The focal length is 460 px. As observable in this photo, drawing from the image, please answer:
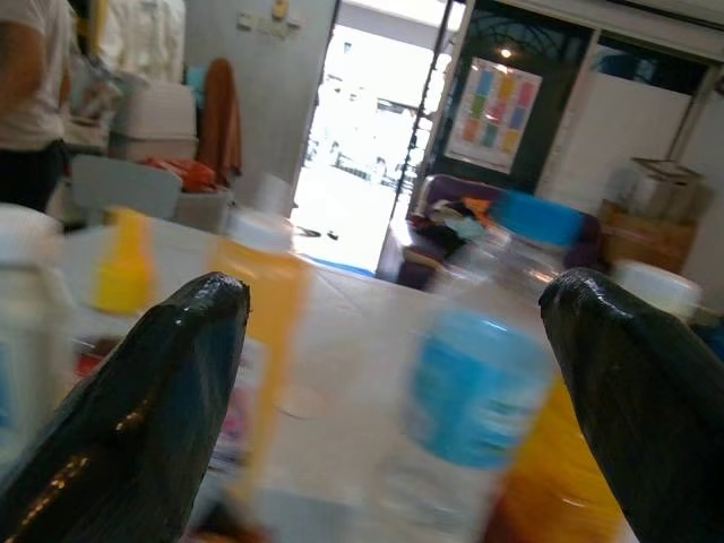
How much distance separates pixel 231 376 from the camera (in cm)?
9.0

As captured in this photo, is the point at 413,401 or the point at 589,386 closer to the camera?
the point at 589,386

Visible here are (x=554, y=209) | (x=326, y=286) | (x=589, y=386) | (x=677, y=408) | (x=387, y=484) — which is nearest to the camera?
(x=677, y=408)

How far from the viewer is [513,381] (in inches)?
7.18

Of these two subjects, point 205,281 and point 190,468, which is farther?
point 205,281

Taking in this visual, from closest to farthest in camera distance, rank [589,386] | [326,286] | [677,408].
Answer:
1. [677,408]
2. [589,386]
3. [326,286]

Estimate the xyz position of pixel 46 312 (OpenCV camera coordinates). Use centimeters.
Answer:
(-16.4, 2.4, 23.6)

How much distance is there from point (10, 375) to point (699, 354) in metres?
0.28

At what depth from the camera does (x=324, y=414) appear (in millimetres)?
371

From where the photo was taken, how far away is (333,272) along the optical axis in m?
0.74

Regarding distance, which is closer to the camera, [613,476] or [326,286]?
[613,476]

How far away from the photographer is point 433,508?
0.21 metres

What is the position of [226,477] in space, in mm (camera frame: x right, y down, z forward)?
(-66, 105, 225)

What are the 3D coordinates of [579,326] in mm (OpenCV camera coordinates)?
(42, 11, 86)

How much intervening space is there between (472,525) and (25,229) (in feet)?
0.84

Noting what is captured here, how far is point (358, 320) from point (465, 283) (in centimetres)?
38.1

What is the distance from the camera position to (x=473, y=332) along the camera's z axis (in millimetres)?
190

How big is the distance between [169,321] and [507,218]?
0.518ft

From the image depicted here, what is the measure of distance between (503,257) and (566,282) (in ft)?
0.33

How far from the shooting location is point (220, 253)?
0.20 metres

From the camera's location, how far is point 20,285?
226mm

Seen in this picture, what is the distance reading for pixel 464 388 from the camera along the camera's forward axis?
192mm

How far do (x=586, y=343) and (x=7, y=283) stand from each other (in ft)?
0.84
